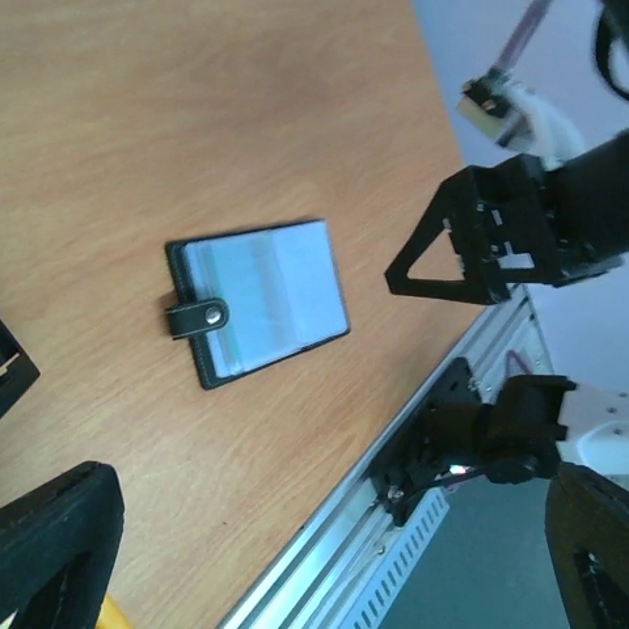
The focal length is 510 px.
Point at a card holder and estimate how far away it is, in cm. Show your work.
Position in the image: (260, 294)
Edges: (238, 234), (268, 364)
Apparent span = √((268 - 238)² + (364 - 234)²) = 133 px
True span ≈ 9.8 cm
Depth = focal length × true span / apparent span = 510 × 9.8 / 133 = 37.6 cm
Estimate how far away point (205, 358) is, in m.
0.352
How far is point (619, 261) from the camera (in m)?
0.287
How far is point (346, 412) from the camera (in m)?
0.453
